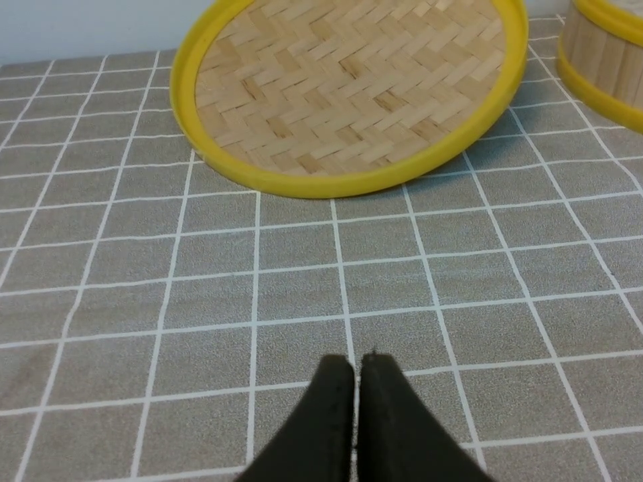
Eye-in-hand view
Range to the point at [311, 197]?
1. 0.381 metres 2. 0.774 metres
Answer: 1
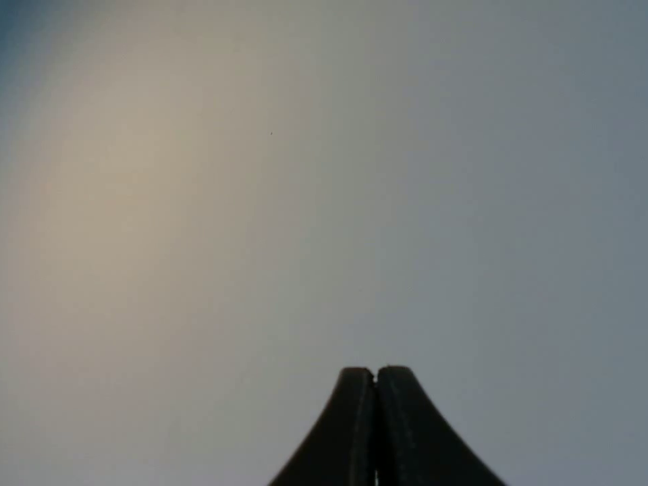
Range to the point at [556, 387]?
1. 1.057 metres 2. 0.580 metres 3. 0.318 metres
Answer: 3
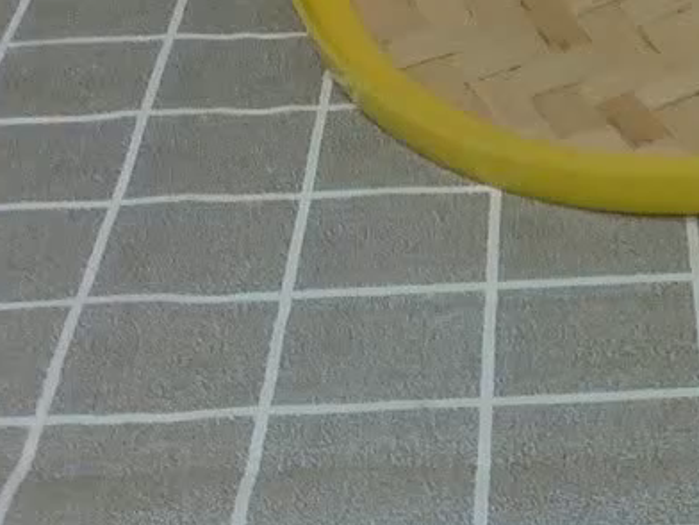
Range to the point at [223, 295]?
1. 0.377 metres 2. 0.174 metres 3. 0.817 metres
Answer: 1
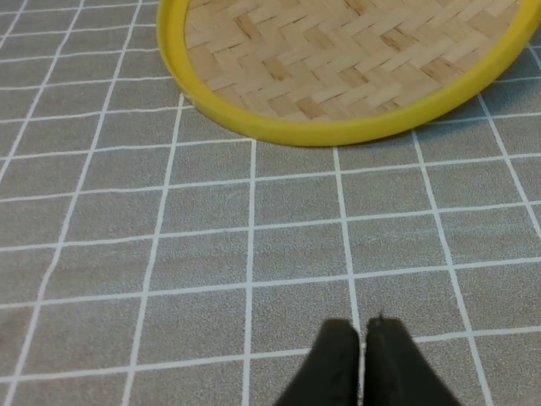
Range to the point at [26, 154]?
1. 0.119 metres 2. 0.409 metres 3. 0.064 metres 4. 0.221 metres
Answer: 2
